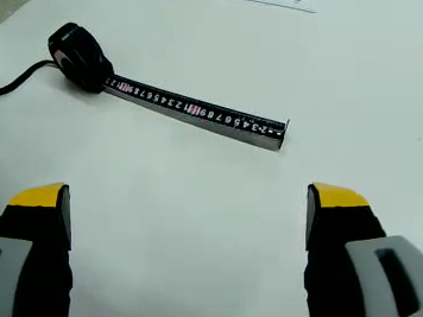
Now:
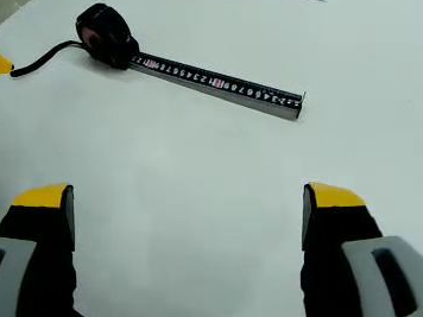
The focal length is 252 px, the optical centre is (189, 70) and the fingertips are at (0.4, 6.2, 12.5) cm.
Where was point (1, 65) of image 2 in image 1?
out of view
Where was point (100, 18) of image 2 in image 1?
[69, 40]
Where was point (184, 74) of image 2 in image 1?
[159, 99]
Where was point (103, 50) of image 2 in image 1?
[75, 74]
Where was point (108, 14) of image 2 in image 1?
[78, 35]
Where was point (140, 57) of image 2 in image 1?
[114, 80]
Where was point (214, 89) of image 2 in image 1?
[190, 116]
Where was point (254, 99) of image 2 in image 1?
[233, 127]
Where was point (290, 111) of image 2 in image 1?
[272, 141]
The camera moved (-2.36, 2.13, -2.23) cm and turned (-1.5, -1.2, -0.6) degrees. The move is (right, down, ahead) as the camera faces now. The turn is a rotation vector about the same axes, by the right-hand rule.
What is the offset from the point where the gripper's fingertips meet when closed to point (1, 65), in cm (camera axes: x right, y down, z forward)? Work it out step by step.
Match in image 1: out of view, so can't triangulate
Estimated depth: about 16.9 cm
Right of the camera: about -15.8 cm
Down from the camera: about -0.4 cm
Offset = (right, down, depth) - fingertips = (-15.8, -0.4, 16.9) - (0.4, 6.2, 12.5) = (-16.2, -6.6, 4.4) cm
Between the fingers? no
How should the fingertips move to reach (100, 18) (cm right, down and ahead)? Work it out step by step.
Match in image 1: (69, 40)
Lens distortion: too large to triangulate
Estimated depth: about 31.4 cm
Right of the camera: about -11.9 cm
Down from the camera: about -7.0 cm
Offset = (right, down, depth) - fingertips = (-11.9, -7.0, 31.4) - (0.4, 6.2, 12.5) = (-12.3, -13.2, 18.9) cm
Between the fingers? no
